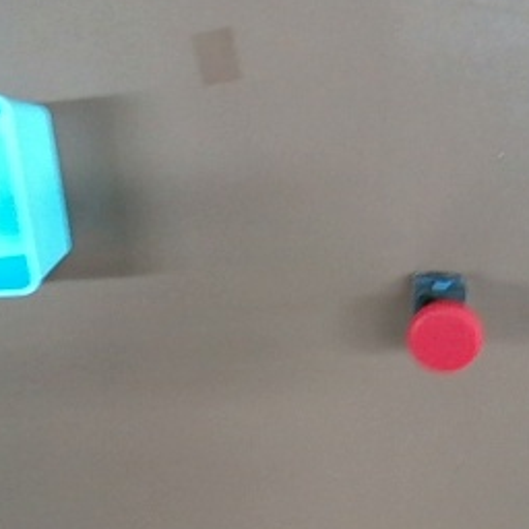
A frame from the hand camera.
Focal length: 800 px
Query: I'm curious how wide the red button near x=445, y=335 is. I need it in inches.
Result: 1.5
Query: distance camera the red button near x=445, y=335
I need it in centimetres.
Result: 41.5
